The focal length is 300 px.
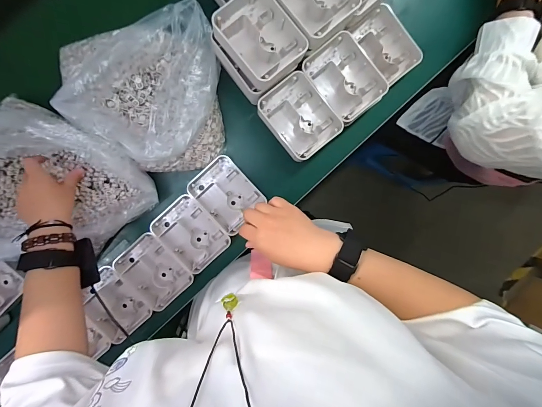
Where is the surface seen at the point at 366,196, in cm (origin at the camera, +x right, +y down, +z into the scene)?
(41.4, -3.4, 134.2)

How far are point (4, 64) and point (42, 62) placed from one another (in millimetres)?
63

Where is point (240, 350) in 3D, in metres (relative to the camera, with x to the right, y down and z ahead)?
(-0.026, 0.121, 0.252)

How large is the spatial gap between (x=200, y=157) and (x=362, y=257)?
33.6cm

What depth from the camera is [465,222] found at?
122.4cm

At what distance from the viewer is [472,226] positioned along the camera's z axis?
1253 millimetres

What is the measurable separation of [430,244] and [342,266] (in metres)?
1.072

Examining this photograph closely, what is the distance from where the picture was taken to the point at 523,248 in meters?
1.429

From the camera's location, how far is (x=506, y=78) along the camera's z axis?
1.632 ft

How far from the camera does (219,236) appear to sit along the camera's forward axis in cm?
58.1

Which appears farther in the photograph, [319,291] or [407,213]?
[407,213]

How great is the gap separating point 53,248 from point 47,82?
1.408ft

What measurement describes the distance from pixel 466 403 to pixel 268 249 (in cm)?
23.8

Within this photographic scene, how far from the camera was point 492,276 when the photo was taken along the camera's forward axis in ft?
4.603

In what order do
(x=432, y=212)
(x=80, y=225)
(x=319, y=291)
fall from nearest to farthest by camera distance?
(x=319, y=291), (x=80, y=225), (x=432, y=212)

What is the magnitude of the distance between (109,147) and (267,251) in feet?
1.040

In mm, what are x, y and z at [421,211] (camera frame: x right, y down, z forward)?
(603, 29, 1248)

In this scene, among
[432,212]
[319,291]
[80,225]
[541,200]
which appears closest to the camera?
[319,291]

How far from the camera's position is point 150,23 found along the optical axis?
0.475 m

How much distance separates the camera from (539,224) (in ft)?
4.643

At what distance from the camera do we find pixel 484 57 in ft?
1.711

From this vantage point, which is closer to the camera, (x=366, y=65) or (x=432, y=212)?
(x=366, y=65)

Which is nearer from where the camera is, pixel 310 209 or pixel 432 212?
pixel 432 212
